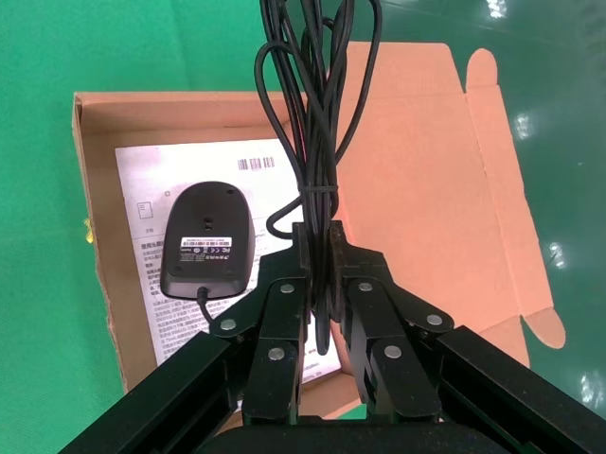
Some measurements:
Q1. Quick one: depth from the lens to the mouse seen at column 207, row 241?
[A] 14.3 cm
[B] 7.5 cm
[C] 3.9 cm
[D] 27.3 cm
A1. [D]

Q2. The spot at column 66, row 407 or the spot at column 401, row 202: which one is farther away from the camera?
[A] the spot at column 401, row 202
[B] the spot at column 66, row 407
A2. [A]

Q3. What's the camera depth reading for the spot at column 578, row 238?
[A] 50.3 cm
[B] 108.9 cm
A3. [A]

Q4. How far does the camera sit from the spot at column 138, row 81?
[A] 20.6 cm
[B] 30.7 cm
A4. [B]

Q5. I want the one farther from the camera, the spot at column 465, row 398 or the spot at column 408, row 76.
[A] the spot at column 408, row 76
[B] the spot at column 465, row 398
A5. [A]

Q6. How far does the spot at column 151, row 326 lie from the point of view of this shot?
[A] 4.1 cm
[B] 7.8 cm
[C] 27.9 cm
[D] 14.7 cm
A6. [C]

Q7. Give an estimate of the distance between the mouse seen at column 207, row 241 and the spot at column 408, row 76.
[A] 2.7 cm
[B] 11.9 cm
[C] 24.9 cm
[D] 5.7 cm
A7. [C]

